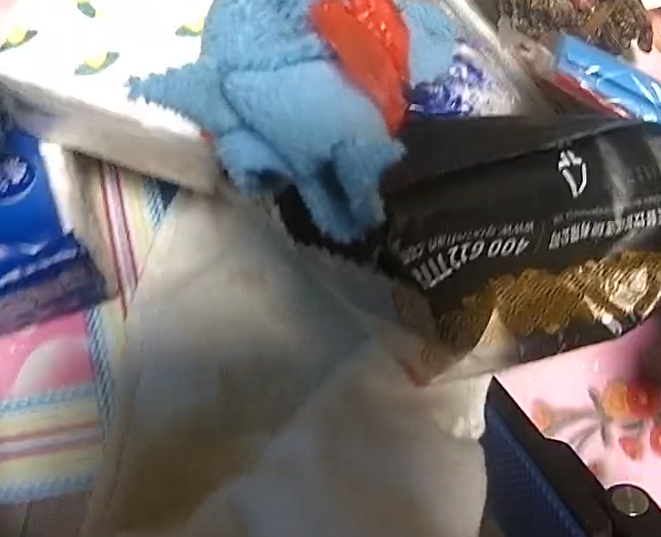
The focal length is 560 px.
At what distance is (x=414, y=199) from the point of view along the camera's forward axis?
0.093 meters

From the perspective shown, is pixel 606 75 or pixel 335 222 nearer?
pixel 335 222

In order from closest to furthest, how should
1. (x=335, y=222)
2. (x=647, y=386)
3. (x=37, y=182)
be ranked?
(x=335, y=222), (x=37, y=182), (x=647, y=386)

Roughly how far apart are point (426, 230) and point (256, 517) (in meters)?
0.062

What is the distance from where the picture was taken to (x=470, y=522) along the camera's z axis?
0.350 ft

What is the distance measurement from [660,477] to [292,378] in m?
0.104

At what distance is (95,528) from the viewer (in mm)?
97

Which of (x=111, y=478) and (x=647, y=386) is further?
(x=647, y=386)

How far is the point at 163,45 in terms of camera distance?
0.337 feet

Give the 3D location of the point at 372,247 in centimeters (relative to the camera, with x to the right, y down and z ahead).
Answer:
(0.7, -0.3, 9.1)

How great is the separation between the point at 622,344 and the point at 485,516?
6.4cm

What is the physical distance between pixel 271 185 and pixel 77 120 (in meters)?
0.046

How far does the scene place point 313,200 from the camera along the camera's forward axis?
85 millimetres

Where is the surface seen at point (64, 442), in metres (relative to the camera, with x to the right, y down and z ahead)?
(-0.054, 0.038, 0.105)

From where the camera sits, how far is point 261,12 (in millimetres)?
82

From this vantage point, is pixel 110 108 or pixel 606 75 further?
pixel 606 75

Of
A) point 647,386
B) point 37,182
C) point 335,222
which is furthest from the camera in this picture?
point 647,386

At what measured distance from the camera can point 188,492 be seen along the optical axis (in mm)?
104

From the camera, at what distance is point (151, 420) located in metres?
0.110

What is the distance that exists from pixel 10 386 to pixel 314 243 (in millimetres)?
75

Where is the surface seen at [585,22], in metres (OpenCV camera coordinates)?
(0.101, -0.088, 0.184)

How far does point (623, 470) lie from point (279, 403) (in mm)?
91

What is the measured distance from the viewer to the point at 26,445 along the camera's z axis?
0.103 meters
